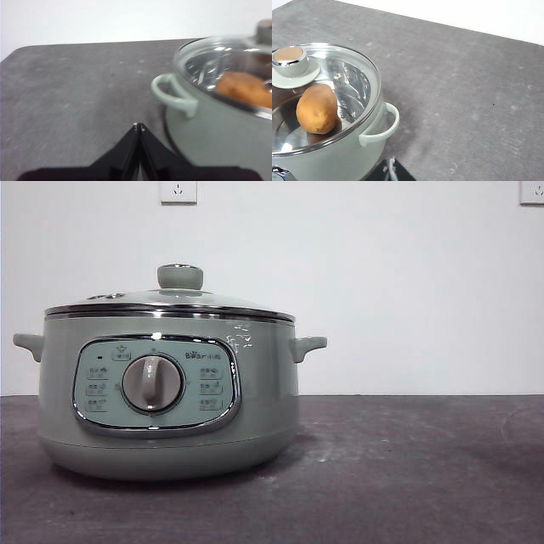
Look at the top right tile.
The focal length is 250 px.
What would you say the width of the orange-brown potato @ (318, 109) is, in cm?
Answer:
6.3 cm
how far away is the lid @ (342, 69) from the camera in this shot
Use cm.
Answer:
43.6 cm
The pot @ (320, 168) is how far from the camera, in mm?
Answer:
315 mm
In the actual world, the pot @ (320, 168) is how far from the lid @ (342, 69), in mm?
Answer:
193 mm
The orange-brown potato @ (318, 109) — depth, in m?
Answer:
0.382 m
